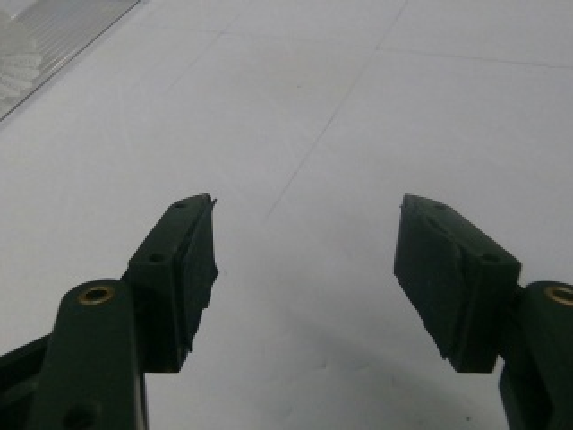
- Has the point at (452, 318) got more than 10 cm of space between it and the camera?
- no
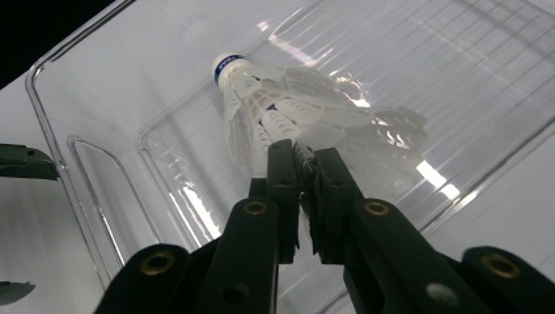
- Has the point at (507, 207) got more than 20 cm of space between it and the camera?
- no
